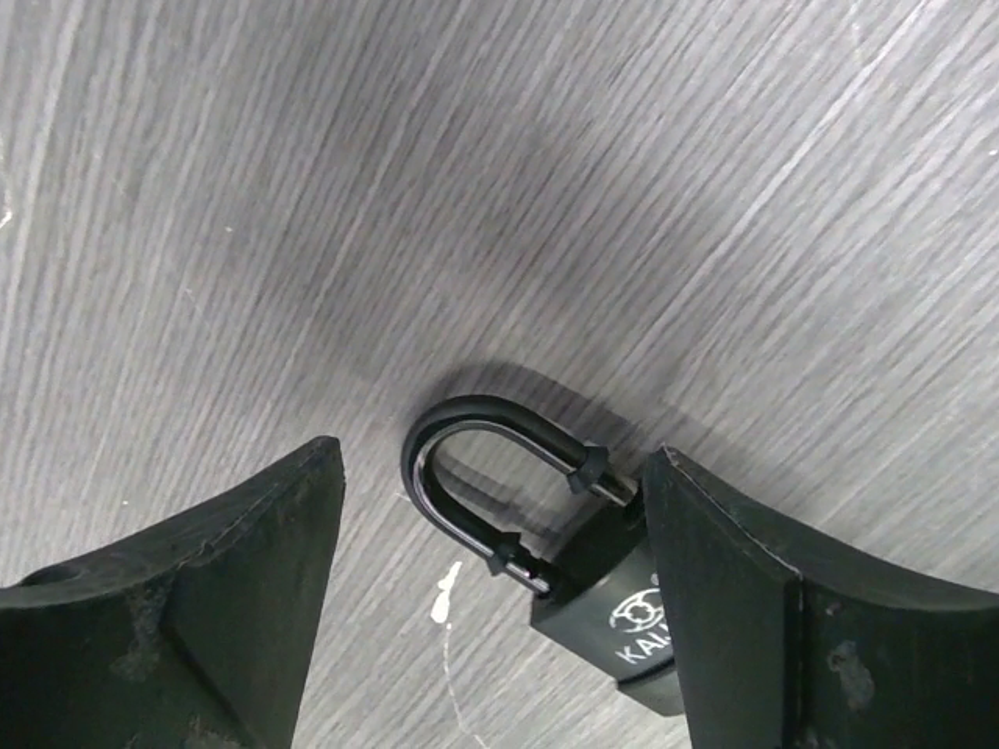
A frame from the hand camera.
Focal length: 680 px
Measured against the claw, the black padlock @ [597, 607] lies right.
